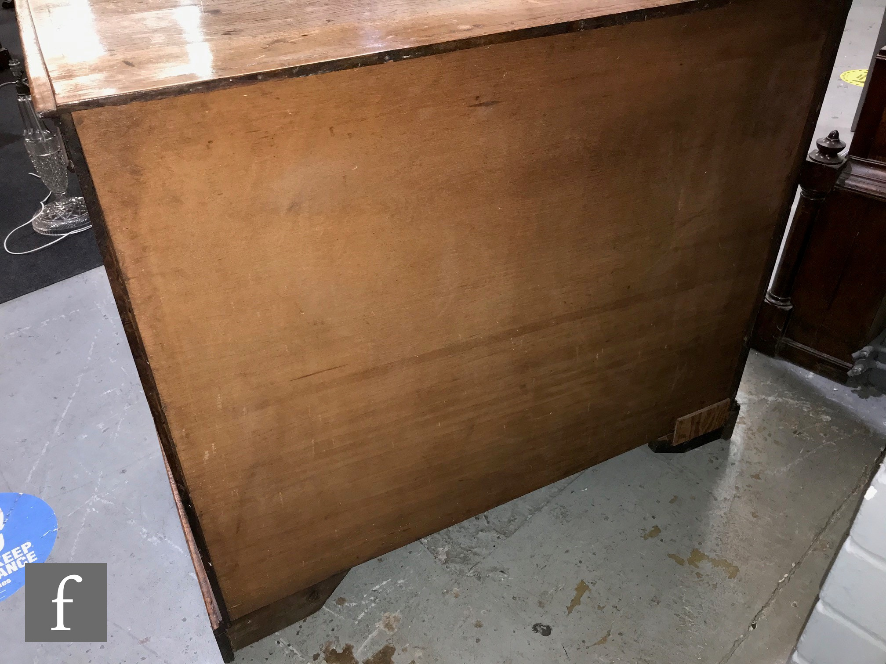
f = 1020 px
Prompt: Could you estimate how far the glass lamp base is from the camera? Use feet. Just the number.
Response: 8.9

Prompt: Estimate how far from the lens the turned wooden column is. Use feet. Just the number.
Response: 6.6

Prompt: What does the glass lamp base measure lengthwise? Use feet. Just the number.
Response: 0.5

